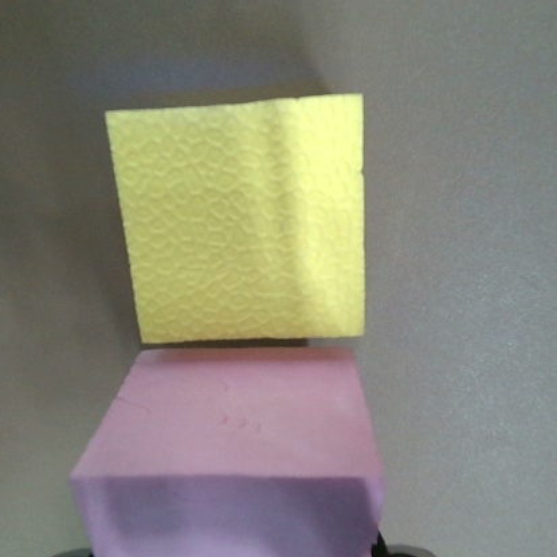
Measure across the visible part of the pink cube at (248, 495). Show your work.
Physical size ≈ 6.7 cm
Edge pixels: (75, 495), (381, 495)
Size in the image = 381 − 75 = 306 px
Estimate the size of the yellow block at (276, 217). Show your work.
Physical size ≈ 6.0 cm
Edge pixels: (124, 222), (363, 215)
Size in the image = √((363 − 124)² + (222 − 215)²) = 239 px
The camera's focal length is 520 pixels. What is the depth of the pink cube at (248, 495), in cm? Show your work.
Distance from the camera = focal length × physical size / size in the image = 520 × 6.7 / 306 = 11.4 cm
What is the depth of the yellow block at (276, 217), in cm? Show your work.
Distance from the camera = focal length × physical size / size in the image = 520 × 6.0 / 239 = 13.1 cm
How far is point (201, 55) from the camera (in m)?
0.17
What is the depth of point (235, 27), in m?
0.17
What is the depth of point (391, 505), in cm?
23.3
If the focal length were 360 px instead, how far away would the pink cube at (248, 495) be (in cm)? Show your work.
Distance from the camera = focal length × physical size / size in the image = 360 × 6.7 / 306 = 7.9 cm
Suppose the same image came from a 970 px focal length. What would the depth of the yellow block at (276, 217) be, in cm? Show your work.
Distance from the camera = focal length × physical size / size in the image = 970 × 6.0 / 239 = 24.4 cm
